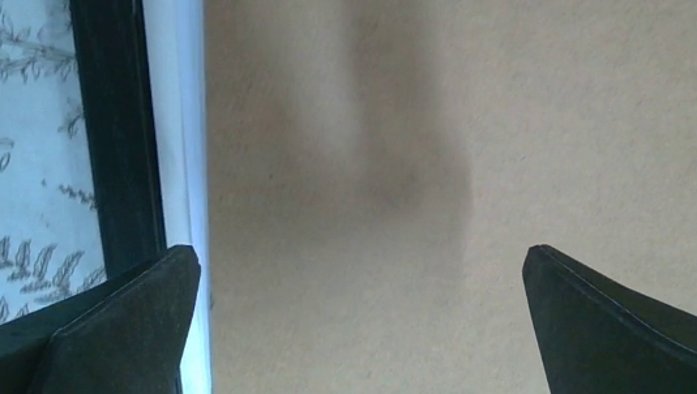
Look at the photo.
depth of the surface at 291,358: 198 mm.
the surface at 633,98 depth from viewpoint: 189 mm.
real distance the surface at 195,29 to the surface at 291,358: 114 mm.
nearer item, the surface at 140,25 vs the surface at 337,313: The surface at 140,25.
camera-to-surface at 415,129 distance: 176 mm.
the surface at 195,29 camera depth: 151 mm.
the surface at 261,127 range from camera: 168 mm.
